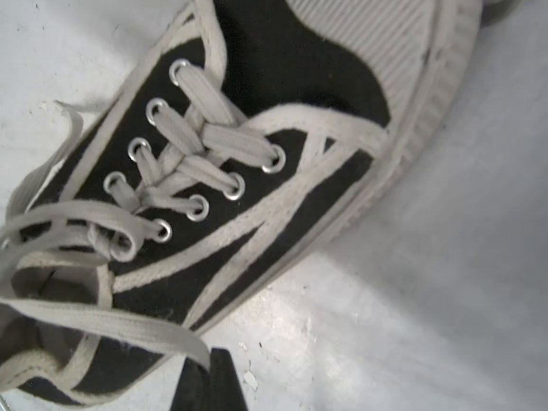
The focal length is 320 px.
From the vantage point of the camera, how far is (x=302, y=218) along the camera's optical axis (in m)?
0.107

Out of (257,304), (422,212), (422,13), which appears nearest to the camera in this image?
(422,13)

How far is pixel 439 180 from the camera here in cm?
13.1

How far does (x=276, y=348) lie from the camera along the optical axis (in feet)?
0.512

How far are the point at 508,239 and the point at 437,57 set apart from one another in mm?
67

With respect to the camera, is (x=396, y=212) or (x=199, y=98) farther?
(x=396, y=212)

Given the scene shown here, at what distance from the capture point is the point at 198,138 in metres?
0.108

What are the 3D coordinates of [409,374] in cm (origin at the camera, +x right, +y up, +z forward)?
(5.0, -6.1, 14.1)

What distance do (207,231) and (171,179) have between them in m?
0.021

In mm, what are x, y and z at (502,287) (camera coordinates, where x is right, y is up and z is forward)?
(76, -26, 130)

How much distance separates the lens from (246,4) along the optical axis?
104 millimetres

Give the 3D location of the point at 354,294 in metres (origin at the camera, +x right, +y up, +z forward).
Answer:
(0.032, -0.034, 0.144)

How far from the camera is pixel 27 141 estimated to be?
19.4cm

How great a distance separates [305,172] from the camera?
0.103m

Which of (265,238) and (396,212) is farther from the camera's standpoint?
(396,212)

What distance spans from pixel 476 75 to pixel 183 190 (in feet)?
0.352

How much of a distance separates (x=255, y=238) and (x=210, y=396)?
4.6 centimetres

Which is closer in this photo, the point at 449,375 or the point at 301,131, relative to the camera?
the point at 301,131

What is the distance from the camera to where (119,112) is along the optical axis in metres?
0.104

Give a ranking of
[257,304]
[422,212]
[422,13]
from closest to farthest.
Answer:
[422,13]
[422,212]
[257,304]

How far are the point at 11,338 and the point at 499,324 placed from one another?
0.616 feet

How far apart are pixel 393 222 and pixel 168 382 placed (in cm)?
14.2

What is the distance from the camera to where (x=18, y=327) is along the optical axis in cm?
12.0
